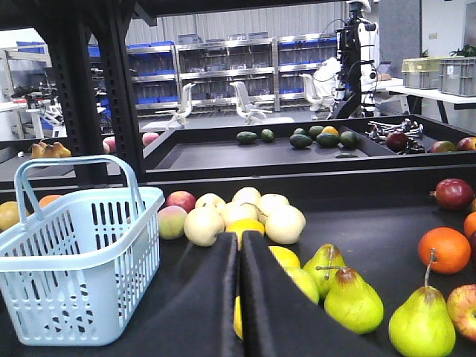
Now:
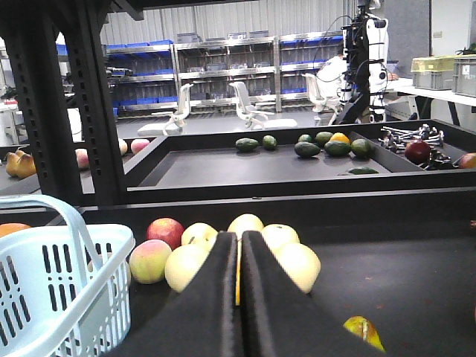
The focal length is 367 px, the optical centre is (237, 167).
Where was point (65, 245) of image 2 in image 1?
[109, 203]
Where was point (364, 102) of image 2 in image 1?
[355, 100]
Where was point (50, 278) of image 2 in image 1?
[97, 229]
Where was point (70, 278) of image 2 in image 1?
[112, 229]
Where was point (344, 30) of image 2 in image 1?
[338, 33]
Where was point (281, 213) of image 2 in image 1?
[276, 187]
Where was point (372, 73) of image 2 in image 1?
[363, 73]
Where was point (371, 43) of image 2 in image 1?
[362, 45]
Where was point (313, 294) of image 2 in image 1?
[299, 243]
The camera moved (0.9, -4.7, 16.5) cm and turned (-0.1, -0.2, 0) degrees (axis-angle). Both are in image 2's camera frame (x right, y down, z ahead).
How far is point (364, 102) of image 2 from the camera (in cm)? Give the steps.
In image 1: (355, 100)
Lens distortion: small
Without the rotation = (355, 100) rotated by (0.1, 0.2, 0) degrees = (356, 99)
Shift in x = 356 - 364 = -8 px, too small to triangulate
Depth ≈ 238.7 cm
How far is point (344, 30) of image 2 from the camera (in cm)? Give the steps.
In image 1: (338, 33)
Lens distortion: small
Without the rotation = (338, 33) rotated by (0.1, 0.2, 0) degrees = (339, 32)
Shift in x = 339 - 344 = -5 px, too small to triangulate
Depth ≈ 247.3 cm
